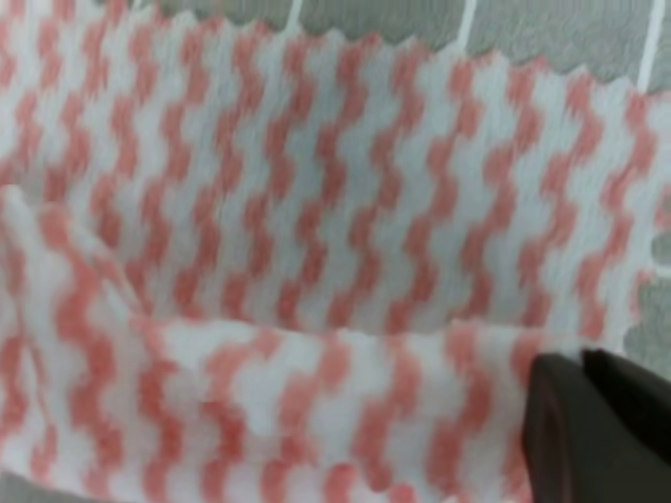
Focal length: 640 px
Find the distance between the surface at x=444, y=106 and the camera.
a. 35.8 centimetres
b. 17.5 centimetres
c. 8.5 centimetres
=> b
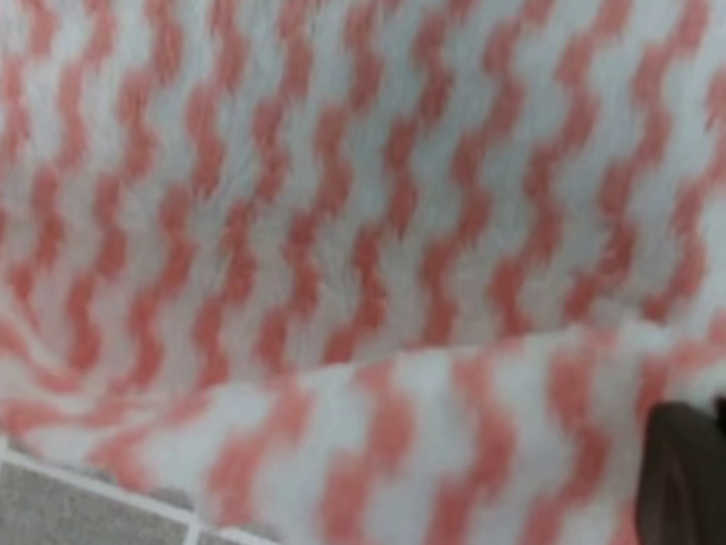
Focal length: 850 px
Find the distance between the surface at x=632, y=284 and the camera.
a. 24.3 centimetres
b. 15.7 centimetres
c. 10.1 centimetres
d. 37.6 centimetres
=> b
